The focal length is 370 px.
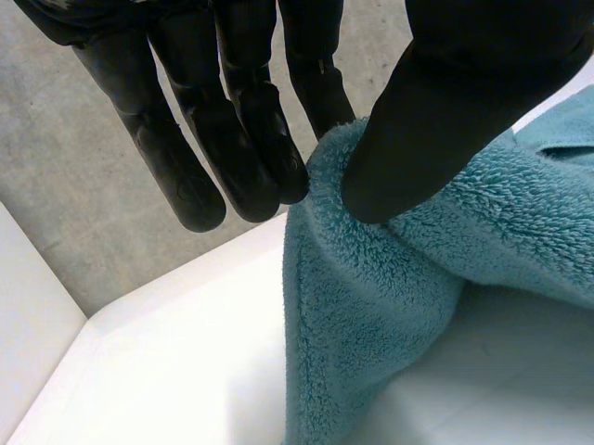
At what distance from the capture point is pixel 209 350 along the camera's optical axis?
0.378m

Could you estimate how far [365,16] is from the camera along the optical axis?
2.179 feet

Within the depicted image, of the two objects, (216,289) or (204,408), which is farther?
(216,289)

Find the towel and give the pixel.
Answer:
(390, 307)

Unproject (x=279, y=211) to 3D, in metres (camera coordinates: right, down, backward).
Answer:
(-0.035, -0.026, -0.702)

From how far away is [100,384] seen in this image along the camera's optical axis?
0.405m

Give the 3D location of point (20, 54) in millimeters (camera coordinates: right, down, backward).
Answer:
(-420, -260, -548)

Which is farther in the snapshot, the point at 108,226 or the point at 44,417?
the point at 108,226

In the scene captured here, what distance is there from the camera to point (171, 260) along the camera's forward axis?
67.0 cm

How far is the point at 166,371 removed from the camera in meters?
0.375

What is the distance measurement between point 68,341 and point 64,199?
0.231 metres

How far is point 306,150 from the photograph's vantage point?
69.2 centimetres

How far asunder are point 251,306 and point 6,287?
0.345m

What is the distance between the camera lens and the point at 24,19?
1.776ft

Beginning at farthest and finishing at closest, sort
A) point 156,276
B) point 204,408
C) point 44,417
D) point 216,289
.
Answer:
point 156,276 > point 216,289 > point 44,417 > point 204,408

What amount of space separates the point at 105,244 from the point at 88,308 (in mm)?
120

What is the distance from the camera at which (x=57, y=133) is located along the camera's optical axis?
1.909 feet

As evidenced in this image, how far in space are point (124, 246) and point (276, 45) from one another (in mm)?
444
